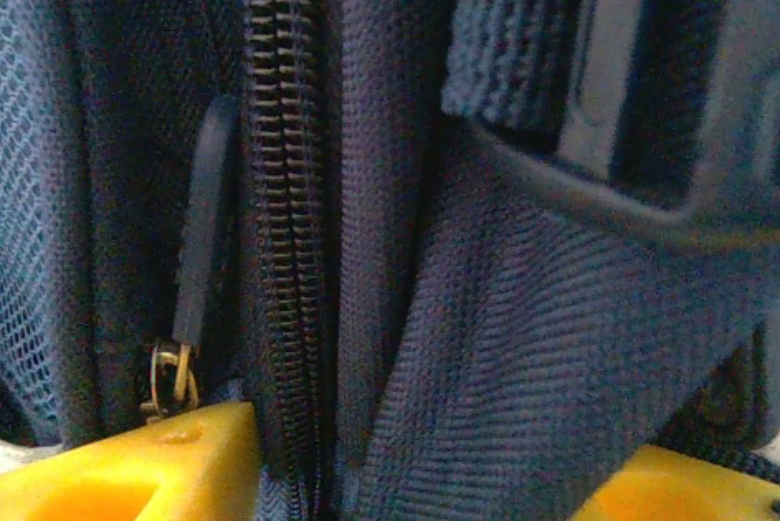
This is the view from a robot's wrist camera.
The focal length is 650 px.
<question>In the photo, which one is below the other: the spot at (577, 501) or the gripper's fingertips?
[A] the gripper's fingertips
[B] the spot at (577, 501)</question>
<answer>B</answer>
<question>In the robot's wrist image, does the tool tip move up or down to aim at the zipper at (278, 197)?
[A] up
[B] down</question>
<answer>A</answer>
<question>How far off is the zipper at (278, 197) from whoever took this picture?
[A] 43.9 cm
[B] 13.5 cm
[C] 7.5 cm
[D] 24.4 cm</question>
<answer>C</answer>
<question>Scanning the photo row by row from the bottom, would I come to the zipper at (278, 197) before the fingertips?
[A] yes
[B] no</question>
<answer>B</answer>
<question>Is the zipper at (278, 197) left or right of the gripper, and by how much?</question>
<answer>left by 1.2 cm</answer>
